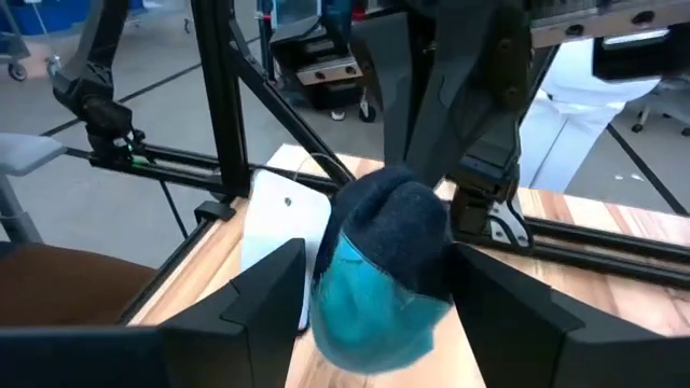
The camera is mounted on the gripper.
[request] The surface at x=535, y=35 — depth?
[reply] About 14.2 centimeters
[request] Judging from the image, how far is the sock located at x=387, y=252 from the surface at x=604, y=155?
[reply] About 278.4 centimeters
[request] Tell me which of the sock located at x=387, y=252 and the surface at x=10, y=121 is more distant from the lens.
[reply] The surface at x=10, y=121
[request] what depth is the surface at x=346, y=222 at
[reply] About 10.0 centimeters
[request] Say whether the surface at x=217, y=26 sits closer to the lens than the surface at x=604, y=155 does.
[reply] Yes
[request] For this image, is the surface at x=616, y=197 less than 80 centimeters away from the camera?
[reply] No
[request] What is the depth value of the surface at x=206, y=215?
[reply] About 52.7 centimeters
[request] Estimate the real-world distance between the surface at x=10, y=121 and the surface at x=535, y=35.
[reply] About 316.2 centimeters
